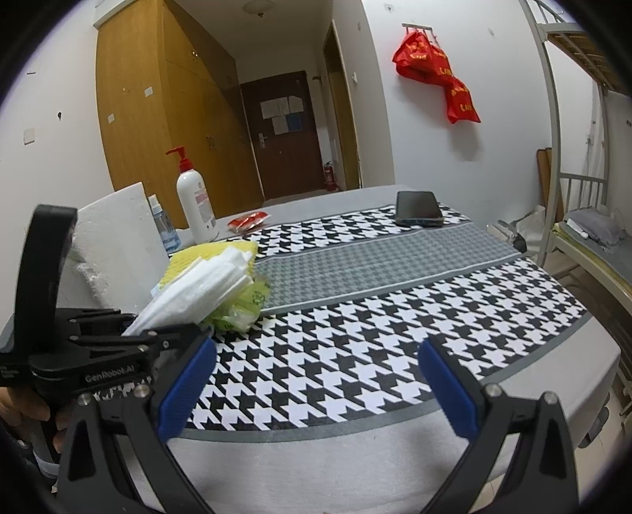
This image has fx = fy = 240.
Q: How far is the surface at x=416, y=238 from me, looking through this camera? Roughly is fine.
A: around 31 centimetres
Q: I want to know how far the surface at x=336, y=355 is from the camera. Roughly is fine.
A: around 17 centimetres
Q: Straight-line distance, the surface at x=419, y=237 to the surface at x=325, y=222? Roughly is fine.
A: around 17 centimetres
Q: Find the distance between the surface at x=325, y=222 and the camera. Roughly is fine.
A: around 41 centimetres
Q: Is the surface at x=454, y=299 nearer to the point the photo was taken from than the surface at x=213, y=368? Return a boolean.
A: false
